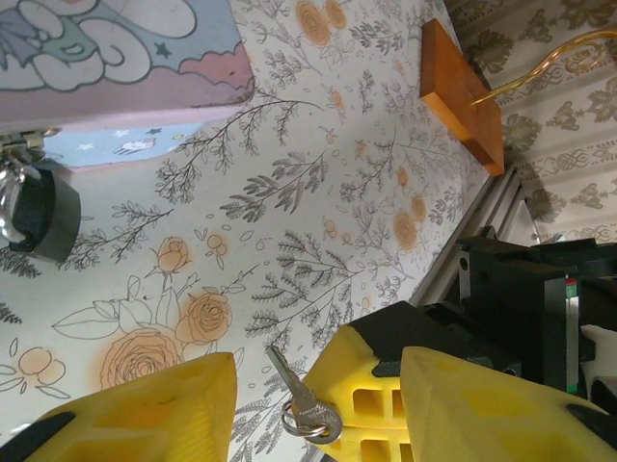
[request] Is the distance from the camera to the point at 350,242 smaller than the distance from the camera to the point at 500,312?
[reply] Nope
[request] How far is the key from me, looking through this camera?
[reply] I'd say 13.0 cm.
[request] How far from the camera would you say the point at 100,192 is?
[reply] I'd estimate 17.7 cm.
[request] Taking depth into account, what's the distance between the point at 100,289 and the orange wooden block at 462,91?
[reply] Close to 47.9 cm.
